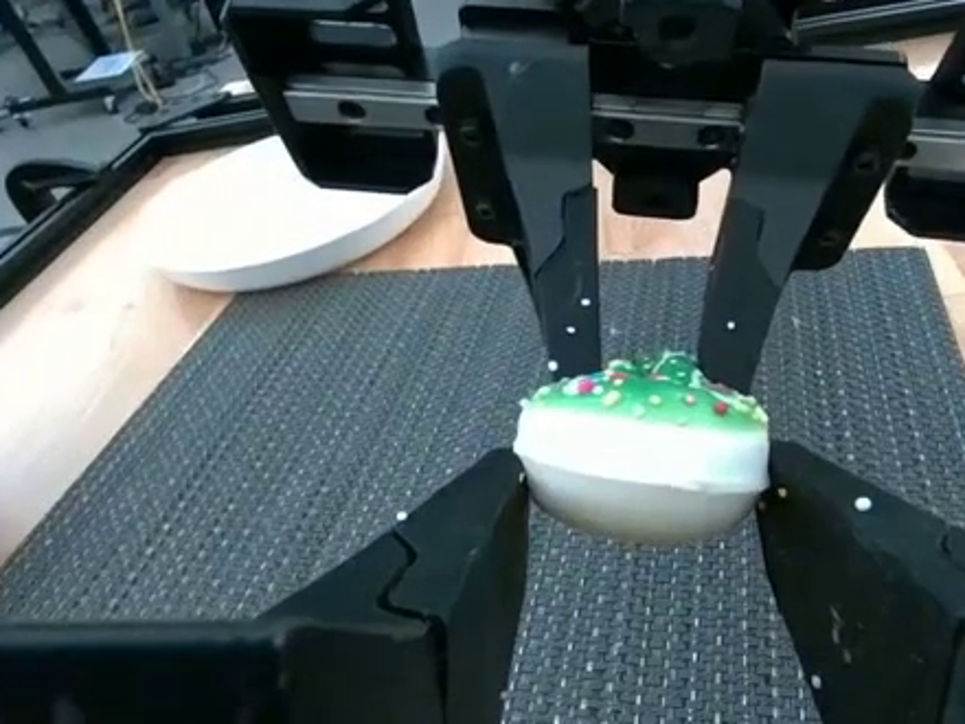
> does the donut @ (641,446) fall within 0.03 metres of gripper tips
Yes
